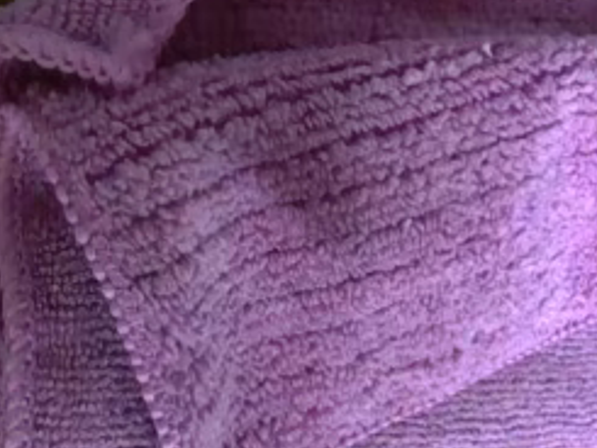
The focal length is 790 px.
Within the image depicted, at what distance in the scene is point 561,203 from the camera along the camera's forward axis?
15.7 centimetres

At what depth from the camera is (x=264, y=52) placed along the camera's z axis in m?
0.13

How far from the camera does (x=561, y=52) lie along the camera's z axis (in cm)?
14.8

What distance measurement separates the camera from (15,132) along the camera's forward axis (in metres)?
0.11

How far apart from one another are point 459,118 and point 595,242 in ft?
0.17

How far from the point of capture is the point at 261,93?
0.403ft

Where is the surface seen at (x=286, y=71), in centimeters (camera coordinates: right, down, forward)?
(-0.2, -2.4, 12.6)

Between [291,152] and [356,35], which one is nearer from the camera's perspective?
[291,152]

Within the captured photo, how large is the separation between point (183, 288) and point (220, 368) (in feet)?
0.05

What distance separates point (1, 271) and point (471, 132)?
0.264ft

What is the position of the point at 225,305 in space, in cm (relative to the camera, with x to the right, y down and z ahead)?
(-1.1, 1.3, 12.0)

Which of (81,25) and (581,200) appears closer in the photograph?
(81,25)

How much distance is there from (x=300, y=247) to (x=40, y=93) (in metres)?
0.04

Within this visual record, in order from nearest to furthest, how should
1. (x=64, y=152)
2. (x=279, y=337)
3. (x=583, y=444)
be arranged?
(x=64, y=152), (x=279, y=337), (x=583, y=444)

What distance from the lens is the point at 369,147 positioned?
130mm

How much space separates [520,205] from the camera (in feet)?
0.48

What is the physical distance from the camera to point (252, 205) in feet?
0.40

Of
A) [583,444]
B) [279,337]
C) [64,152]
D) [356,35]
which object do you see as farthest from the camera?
[583,444]

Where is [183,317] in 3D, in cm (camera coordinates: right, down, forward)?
(-1.7, 1.4, 11.3)

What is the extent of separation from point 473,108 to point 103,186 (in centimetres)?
6.6

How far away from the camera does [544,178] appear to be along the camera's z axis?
0.491 ft

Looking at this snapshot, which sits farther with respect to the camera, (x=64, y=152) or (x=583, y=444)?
(x=583, y=444)
